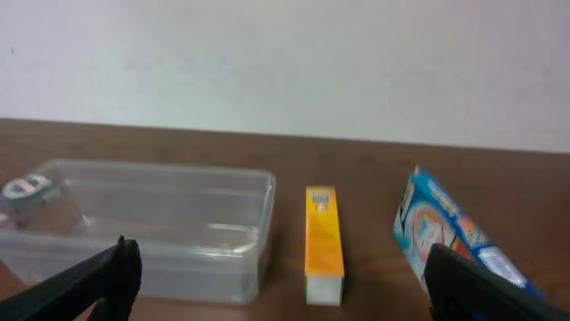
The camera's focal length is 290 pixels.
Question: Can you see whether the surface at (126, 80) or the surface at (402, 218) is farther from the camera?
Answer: The surface at (126, 80) lies farther out.

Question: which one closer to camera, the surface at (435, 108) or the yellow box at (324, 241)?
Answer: The yellow box at (324, 241) is nearer.

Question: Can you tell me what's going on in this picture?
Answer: A gripper's dark fingers reach in from the bottom edge toward a brown tabletop holding a clear plastic bin, a slim upright box and a blue patterned package, with a pale wall behind.

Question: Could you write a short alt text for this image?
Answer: Blurry view from a gripper of a clear bin and two packages on a brown table.

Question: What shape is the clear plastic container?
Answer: Rectangular, with an open top

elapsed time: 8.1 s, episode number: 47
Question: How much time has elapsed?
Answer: The elapsed time is 8.1 s.

